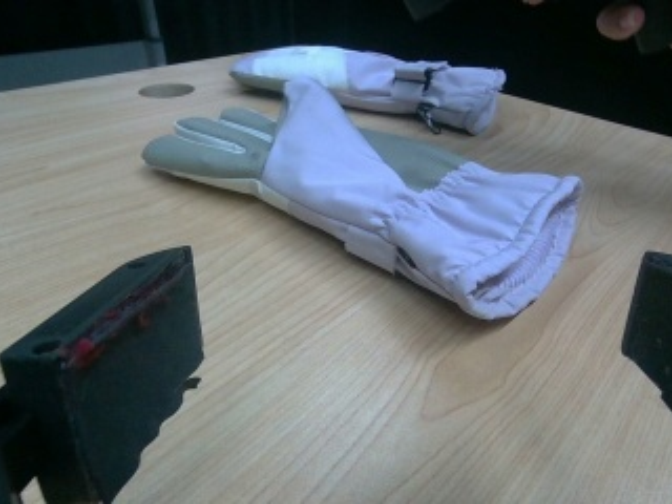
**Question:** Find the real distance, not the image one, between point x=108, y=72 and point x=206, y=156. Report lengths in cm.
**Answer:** ~152.7 centimeters

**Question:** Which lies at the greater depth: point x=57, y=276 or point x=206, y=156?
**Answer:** Point x=206, y=156, by depth.

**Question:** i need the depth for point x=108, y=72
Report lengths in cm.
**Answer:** Around 153.3 centimeters.

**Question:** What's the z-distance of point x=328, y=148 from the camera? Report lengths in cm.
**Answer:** Point x=328, y=148 sits about 23.6 centimeters away.

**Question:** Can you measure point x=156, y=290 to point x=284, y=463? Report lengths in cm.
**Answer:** The distance is about 8.3 centimeters.

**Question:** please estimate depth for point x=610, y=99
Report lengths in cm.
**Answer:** I'd say 44.8 centimeters.

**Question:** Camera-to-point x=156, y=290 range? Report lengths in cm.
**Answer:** Depth: 7.8 centimeters.

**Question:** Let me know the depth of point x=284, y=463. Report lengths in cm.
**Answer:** It's roughly 13.7 centimeters from the lens.

